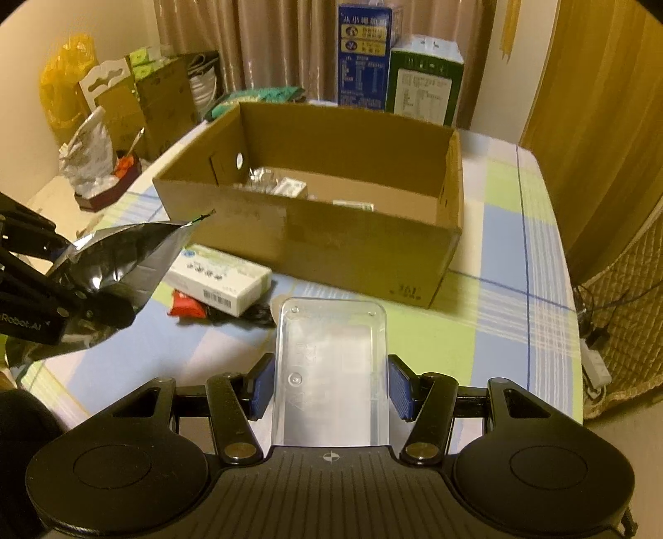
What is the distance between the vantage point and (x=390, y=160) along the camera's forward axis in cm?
43.4

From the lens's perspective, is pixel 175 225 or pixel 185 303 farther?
pixel 185 303

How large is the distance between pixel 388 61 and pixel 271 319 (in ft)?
1.511

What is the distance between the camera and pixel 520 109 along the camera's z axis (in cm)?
58.4

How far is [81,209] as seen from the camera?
928mm

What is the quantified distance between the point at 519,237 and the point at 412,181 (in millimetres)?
194

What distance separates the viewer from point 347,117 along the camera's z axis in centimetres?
39.7

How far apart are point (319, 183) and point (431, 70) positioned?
0.279 m

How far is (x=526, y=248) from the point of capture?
410 mm

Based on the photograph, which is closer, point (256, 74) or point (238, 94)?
point (238, 94)

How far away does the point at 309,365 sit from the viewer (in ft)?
0.436

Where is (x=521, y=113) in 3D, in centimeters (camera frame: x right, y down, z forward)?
(48.2, -43.8, 58.4)

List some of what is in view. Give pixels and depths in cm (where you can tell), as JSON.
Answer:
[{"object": "black cable", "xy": [257, 315]}, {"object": "clear plastic case", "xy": [332, 369]}, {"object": "pouch", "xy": [120, 265], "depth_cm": 14.5}, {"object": "medicine box", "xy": [224, 280], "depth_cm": 32.4}]

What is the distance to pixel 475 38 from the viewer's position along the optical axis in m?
0.914

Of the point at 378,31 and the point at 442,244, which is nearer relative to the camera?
the point at 442,244

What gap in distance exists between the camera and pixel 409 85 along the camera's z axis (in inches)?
17.39

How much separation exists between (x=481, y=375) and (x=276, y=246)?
0.268 meters

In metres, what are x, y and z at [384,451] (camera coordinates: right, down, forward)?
(0.011, 0.033, 0.056)
